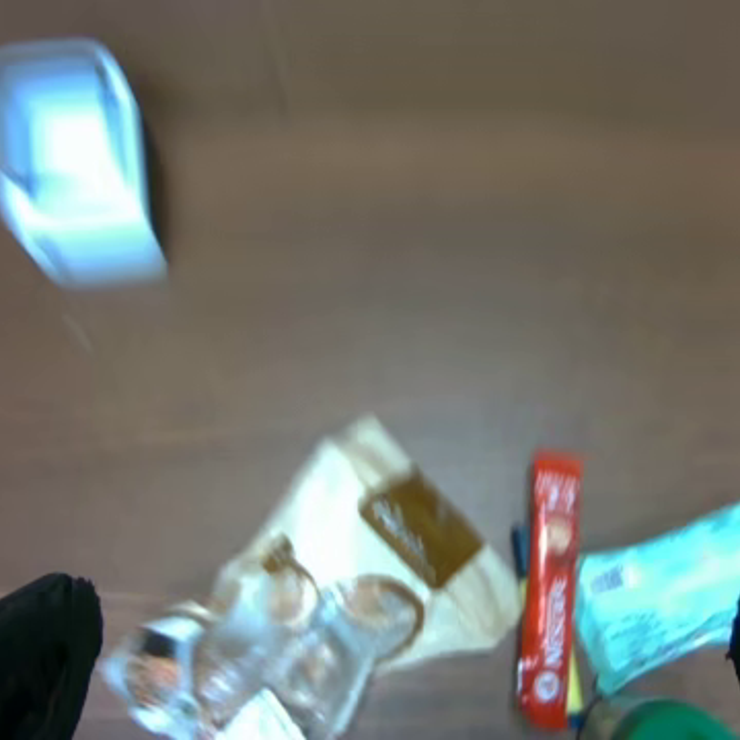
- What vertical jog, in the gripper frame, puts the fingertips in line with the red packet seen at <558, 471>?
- It's 16.8 centimeters down.
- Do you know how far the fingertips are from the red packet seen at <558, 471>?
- I estimate 34.8 centimeters.
